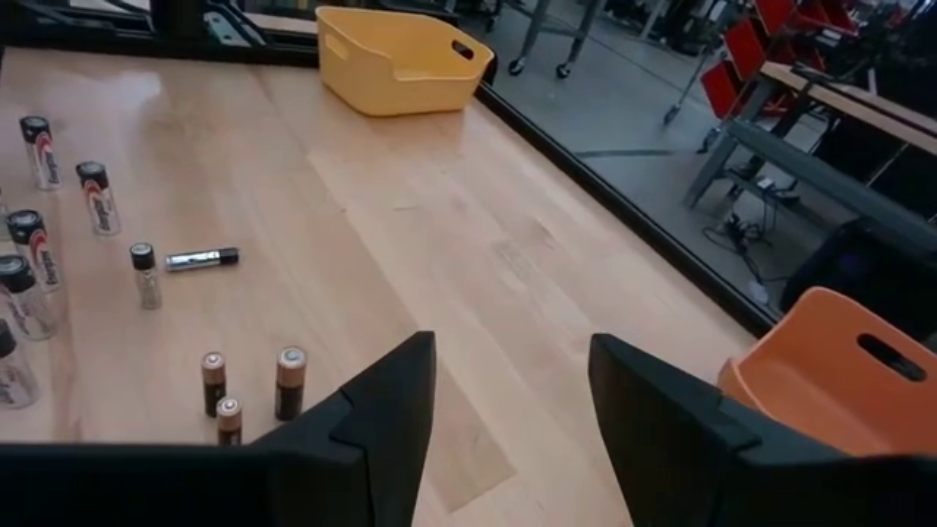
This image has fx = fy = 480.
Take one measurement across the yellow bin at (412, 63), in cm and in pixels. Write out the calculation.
Real size: about 20.2 cm
Edges: (321, 58), (483, 72)
Apparent size = sqrt((483 - 321)^2 + (72 - 58)^2) = 163 px
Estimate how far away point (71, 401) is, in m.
0.229
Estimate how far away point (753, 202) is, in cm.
305.8
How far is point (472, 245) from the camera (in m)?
0.423
